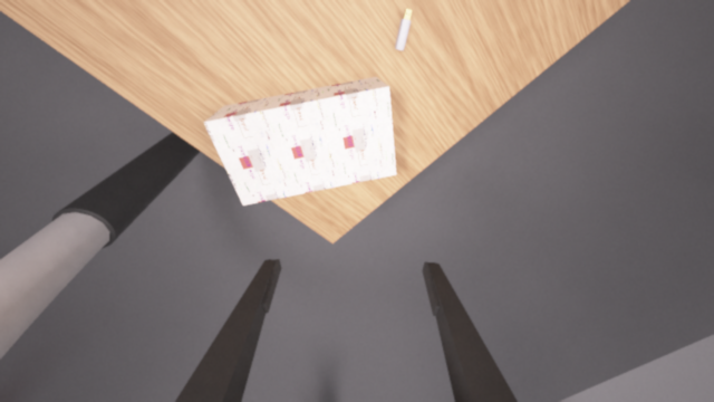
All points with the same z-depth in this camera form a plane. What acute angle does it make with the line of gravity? approx. 57 deg
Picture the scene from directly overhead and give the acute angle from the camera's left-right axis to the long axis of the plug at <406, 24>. approx. 79 deg
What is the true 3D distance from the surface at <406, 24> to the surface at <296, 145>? approx. 22.7 cm
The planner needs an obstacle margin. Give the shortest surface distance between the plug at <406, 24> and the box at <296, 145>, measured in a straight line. approx. 4.5 cm
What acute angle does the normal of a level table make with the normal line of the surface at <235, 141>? approx. 0 deg
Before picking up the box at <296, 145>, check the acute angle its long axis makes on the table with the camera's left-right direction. approx. 9 deg
